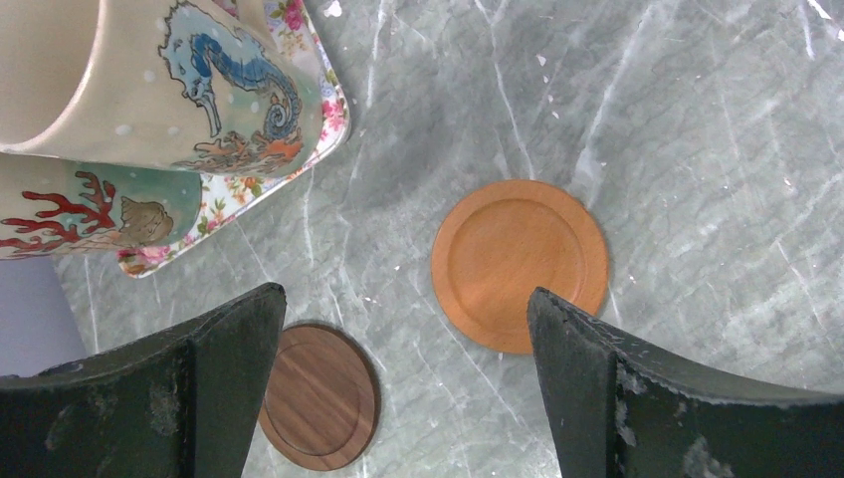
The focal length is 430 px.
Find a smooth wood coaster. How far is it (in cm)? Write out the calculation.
Location: (520, 238)
Opposite edges: (442, 308), (591, 218)
Apparent size = √((591 - 442)² + (308 - 218)²) = 174 px
Real size ≈ 8.9 cm
Depth = focal length · real size / apparent size = 430 · 8.9 / 174 = 22.0 cm
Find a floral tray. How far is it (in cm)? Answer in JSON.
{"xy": [233, 194], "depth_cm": 29.2}
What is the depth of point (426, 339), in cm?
24.5
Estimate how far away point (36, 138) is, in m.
0.145
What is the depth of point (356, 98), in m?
0.263
